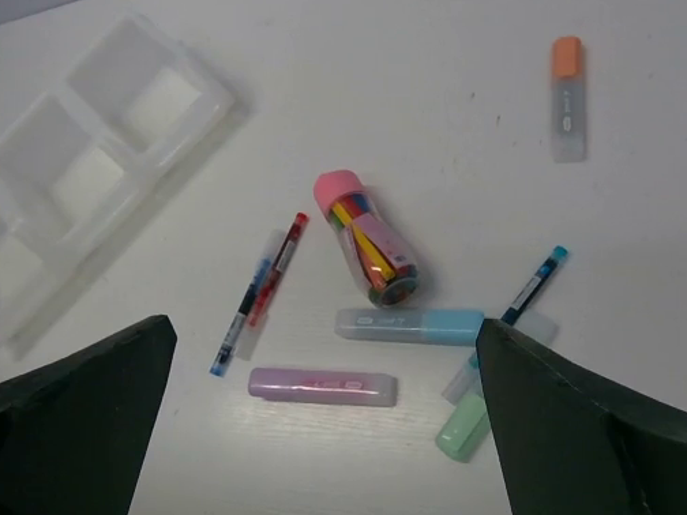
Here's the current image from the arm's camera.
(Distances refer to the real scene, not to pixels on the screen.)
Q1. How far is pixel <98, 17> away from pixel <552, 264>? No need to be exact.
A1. Close to 72 centimeters.

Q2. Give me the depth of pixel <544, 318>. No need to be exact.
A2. It's 38 centimeters away.

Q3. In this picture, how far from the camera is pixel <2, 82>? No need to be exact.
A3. I'd say 79 centimeters.

